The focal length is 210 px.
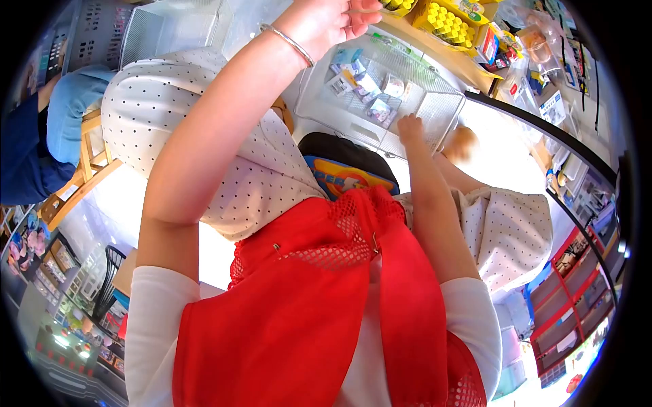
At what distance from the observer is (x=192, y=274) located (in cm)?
19.8

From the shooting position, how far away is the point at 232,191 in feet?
0.90

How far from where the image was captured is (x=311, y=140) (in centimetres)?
48.0

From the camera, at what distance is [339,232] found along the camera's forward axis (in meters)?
0.28

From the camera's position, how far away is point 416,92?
0.50 metres

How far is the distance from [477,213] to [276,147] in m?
0.37

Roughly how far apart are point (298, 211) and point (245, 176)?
0.10 metres

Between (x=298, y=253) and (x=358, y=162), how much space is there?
0.872ft

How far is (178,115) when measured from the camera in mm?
184

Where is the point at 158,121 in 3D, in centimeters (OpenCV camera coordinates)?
(-17.1, -9.0, 16.9)

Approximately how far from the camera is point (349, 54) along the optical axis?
1.390 feet

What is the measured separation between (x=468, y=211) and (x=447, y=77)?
1.573 feet

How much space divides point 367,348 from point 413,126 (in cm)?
50.4

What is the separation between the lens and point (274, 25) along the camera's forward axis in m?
0.12

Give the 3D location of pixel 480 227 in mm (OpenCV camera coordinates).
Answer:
(285, 42, 274)

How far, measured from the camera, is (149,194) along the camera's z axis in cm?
18.1

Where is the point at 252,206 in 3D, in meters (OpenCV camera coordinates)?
(-0.089, 0.004, 0.296)
